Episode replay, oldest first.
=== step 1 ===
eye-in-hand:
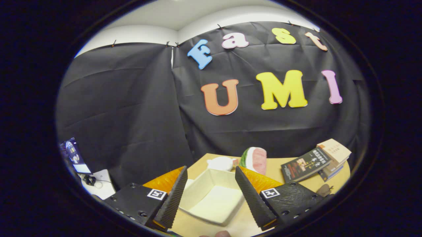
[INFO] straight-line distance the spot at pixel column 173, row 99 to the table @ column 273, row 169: 108.2 centimetres
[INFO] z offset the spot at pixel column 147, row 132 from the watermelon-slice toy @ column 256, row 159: 31.1 centimetres
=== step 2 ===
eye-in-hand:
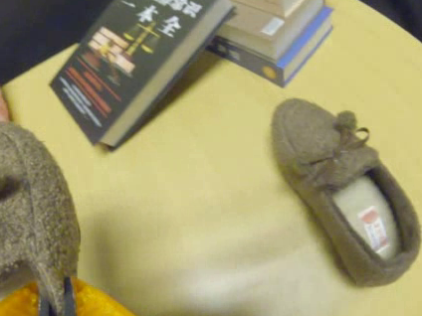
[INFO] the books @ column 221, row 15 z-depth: 36.9 centimetres
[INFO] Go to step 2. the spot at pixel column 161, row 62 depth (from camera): 37.4 centimetres
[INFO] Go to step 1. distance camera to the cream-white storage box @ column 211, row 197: 35.5 centimetres
